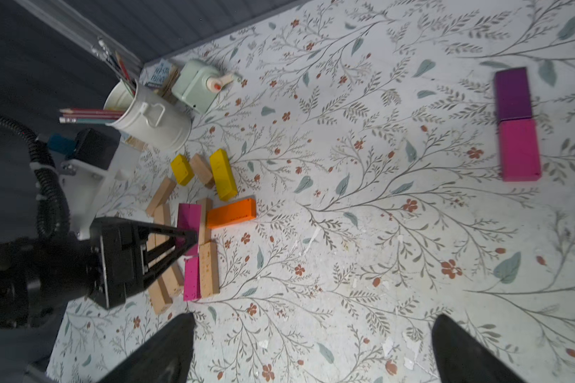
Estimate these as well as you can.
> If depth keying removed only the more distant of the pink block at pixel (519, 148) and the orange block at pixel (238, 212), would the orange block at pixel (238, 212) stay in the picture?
no
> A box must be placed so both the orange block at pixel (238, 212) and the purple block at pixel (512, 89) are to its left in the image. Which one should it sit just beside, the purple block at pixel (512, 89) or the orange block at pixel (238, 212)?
the purple block
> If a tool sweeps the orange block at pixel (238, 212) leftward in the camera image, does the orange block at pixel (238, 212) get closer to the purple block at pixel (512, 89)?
no
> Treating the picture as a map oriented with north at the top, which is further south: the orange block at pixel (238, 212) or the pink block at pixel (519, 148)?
the orange block
